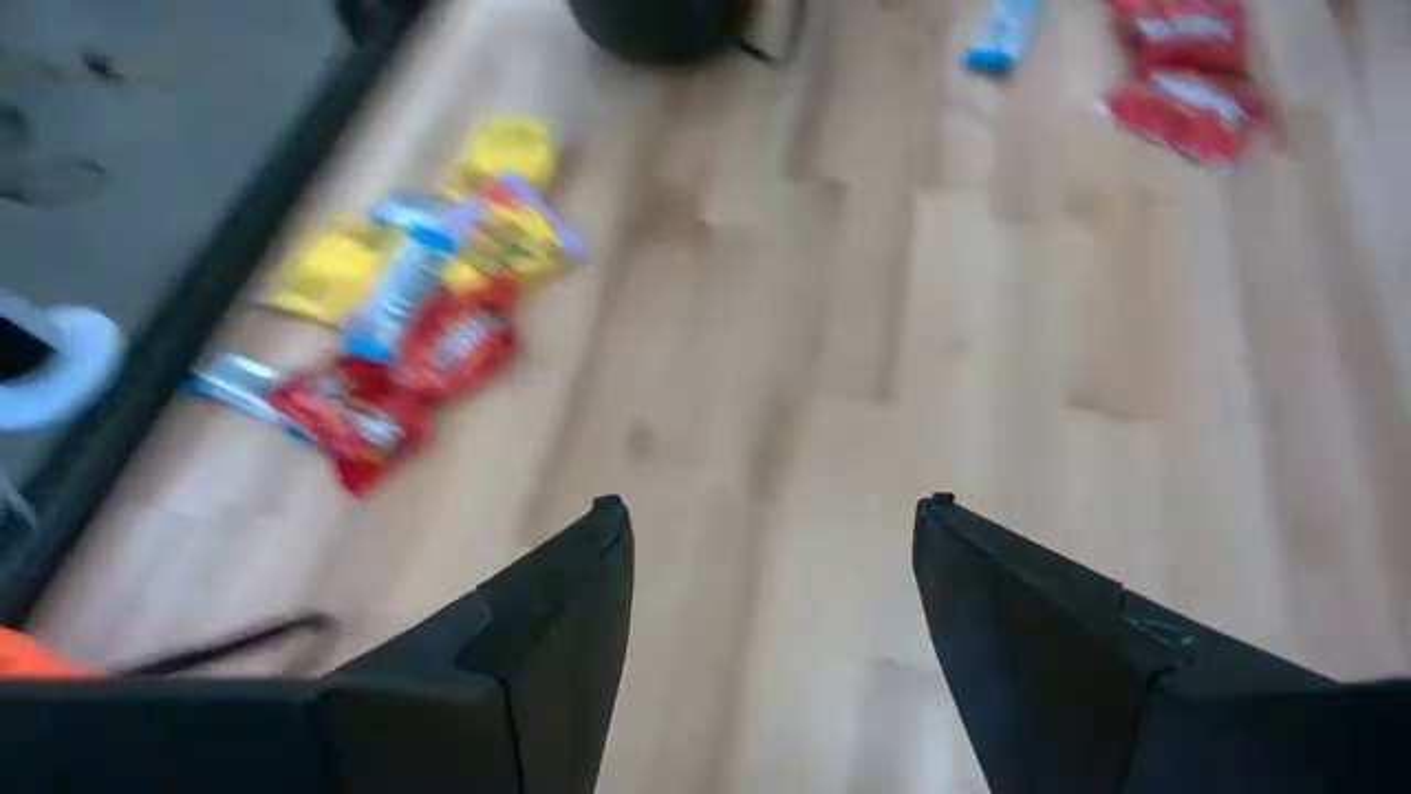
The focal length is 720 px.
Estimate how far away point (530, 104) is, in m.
0.517
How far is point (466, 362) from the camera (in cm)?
39.7
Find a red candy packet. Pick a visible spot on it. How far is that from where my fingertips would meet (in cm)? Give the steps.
Where the fingertips would meet: pixel (778, 528), depth ≈ 11.0 cm
Red candy packet: pixel (1198, 111), depth ≈ 44.6 cm
Forward = object depth - fingertip depth = 44.6 - 11.0 = 33.6 cm
Right of the fingertips ≈ 29.7 cm
Down from the fingertips ≈ -20.4 cm
Distance = √(forward² + right² + down²) = √(33.6² + 29.7² + (-20.4)²) = 49.3 cm
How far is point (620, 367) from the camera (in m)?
0.401
